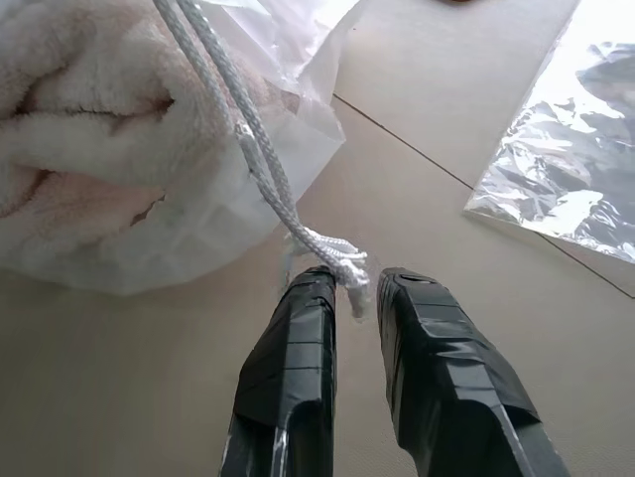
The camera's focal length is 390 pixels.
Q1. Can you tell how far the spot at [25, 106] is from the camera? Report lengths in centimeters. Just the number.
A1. 11.3

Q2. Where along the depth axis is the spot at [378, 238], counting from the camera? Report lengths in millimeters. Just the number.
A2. 174

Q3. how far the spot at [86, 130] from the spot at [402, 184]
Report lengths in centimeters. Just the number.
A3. 13.7

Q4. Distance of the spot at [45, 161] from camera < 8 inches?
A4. Yes

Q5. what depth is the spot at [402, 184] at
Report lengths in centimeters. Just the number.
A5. 19.2

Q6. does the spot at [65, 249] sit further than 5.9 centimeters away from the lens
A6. Yes

